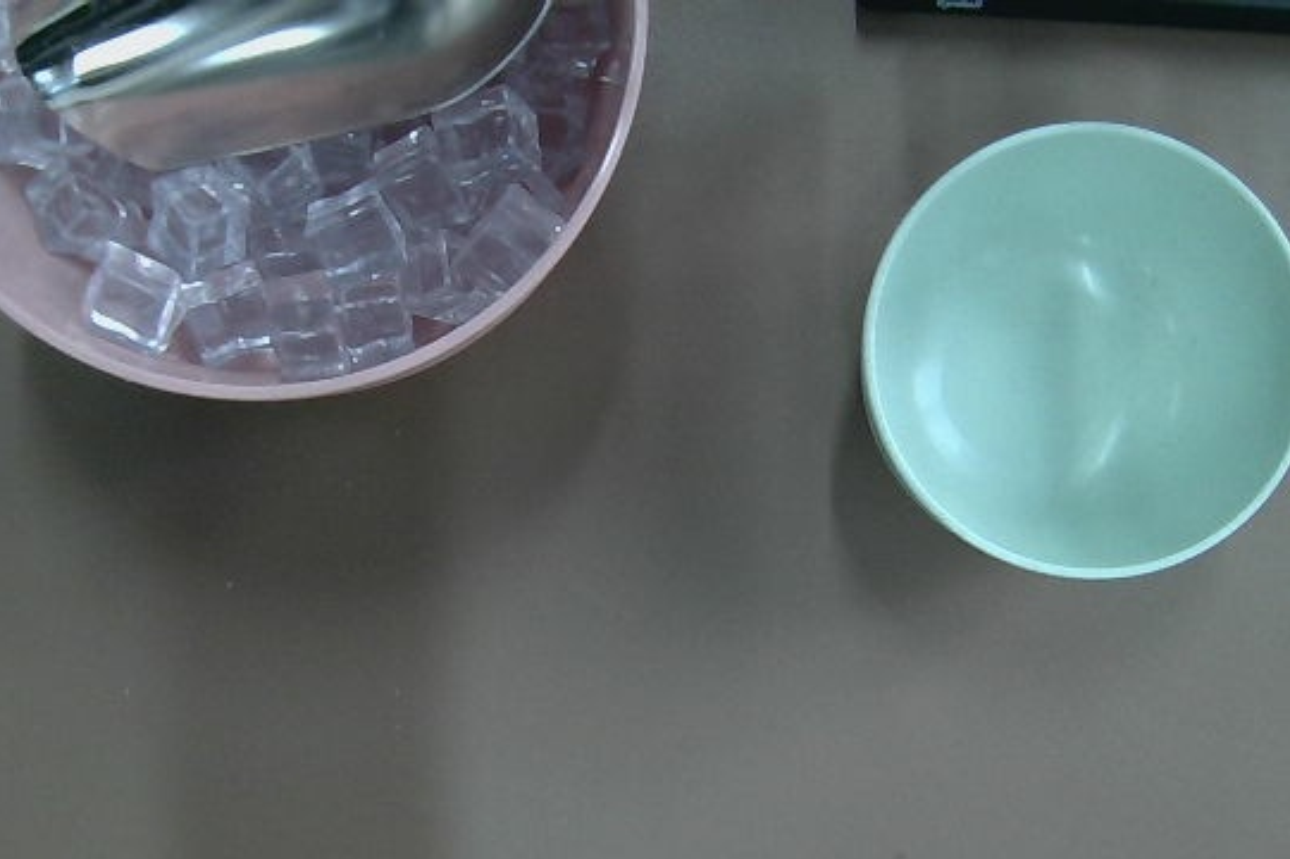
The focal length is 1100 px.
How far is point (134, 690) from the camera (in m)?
0.37
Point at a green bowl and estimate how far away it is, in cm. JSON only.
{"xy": [1090, 320], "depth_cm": 37.0}
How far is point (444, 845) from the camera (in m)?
0.37
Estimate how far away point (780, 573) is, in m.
0.38
